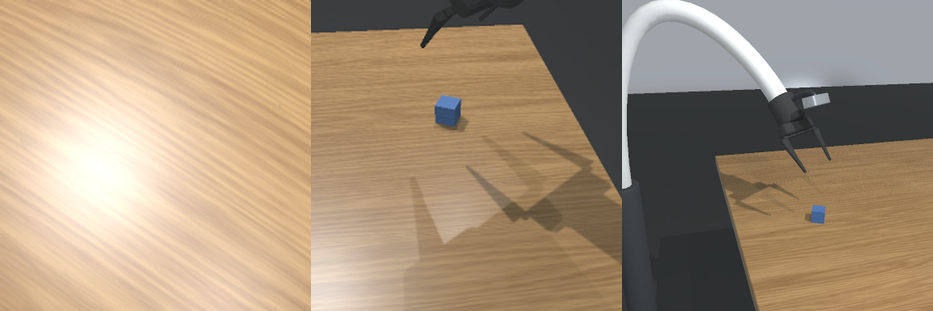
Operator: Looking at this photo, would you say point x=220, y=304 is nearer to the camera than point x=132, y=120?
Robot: yep
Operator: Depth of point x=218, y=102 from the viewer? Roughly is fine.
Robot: I'd say 14 in.
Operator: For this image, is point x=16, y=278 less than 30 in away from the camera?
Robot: yep
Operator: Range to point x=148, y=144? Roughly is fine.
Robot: I'd say 13 in.
